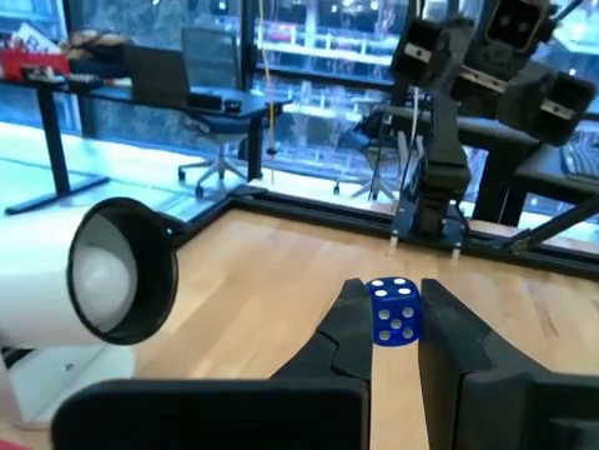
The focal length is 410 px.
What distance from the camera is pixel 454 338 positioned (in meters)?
0.070

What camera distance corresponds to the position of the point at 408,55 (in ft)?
1.254

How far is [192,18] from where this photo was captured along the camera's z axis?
2.512 m

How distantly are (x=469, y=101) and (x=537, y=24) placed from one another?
83 millimetres

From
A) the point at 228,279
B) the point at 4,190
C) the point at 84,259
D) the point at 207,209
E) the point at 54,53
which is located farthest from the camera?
the point at 4,190

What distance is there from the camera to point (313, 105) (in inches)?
100.44

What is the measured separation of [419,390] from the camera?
0.245ft

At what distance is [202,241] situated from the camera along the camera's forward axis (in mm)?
647

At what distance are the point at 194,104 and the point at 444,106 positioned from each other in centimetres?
132.2

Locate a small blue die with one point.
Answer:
(396,310)

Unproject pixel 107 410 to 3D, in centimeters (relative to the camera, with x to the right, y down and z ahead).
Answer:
(-1.7, 1.7, 3.8)

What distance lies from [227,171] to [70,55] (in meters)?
0.962

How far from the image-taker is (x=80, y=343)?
289 millimetres

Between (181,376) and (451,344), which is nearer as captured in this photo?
(451,344)

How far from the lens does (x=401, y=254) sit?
659mm

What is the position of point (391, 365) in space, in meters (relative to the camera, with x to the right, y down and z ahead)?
(0.099, 0.152, 0.427)

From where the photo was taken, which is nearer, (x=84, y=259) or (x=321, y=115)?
(x=84, y=259)

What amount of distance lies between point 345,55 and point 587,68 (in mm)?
1361
